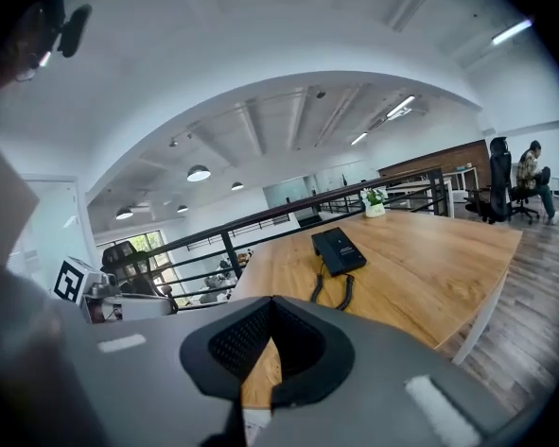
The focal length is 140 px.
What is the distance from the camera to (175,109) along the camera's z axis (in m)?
0.973

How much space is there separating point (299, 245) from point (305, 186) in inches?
261.13

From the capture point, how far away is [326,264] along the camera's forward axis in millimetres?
429

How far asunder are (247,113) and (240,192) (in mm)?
3570

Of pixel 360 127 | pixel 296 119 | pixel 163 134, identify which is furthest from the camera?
pixel 360 127

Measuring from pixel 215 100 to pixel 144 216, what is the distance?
17.362 ft

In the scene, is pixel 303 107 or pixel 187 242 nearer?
pixel 187 242

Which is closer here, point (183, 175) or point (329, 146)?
point (183, 175)

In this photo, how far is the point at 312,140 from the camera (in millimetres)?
5887

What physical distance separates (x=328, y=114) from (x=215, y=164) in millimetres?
4577

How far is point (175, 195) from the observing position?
5.379 meters

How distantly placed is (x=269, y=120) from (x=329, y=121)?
2207 mm

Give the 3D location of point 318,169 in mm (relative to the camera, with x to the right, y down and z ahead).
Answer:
(1884, -2608, 6595)

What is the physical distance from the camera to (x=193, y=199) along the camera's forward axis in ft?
19.690

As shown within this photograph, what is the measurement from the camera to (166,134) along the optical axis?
3.767 feet

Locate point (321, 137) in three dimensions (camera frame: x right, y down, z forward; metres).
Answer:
(1.780, -3.639, 5.445)

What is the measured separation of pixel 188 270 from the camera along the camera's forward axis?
5429mm

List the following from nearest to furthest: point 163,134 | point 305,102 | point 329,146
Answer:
point 163,134
point 305,102
point 329,146

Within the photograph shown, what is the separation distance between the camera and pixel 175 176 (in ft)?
14.851

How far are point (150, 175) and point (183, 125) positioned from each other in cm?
417.1

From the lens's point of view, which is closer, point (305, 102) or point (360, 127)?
point (305, 102)

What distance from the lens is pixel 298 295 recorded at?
0.367 m

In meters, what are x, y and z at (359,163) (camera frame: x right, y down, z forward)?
(3.882, -2.916, 6.144)
